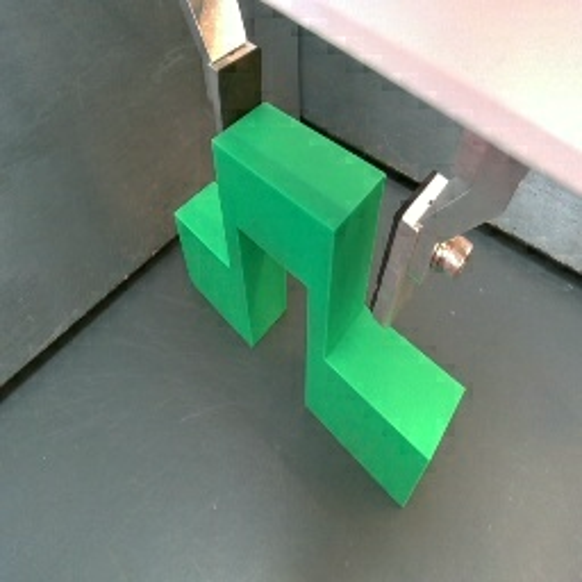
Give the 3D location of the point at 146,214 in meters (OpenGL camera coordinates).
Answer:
(-0.092, 0.040, -0.238)

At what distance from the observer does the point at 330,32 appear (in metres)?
0.077

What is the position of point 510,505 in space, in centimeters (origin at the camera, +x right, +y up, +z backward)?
(10.5, -7.4, -16.4)

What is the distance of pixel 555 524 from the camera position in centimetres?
16.0

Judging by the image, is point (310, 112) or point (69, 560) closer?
point (69, 560)

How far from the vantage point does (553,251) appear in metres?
0.228

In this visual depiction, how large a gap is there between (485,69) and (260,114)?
0.361 ft

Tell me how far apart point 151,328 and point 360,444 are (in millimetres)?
135

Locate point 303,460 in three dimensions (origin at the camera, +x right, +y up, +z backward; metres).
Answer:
(0.010, -0.062, -0.177)

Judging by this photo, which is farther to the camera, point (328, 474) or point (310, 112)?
point (310, 112)

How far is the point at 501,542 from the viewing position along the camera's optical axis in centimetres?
15.7

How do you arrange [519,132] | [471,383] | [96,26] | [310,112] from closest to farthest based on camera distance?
[519,132], [471,383], [96,26], [310,112]

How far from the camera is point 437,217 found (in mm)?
104

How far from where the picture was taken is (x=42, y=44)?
20.9cm

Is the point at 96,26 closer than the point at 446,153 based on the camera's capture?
Yes

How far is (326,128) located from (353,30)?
25.0 cm

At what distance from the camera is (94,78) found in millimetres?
224

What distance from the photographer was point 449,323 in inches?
8.49

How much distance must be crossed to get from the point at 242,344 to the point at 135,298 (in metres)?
0.078

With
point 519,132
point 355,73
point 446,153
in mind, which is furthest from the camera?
point 355,73

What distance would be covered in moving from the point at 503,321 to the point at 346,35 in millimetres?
193

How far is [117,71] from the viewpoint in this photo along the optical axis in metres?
0.231
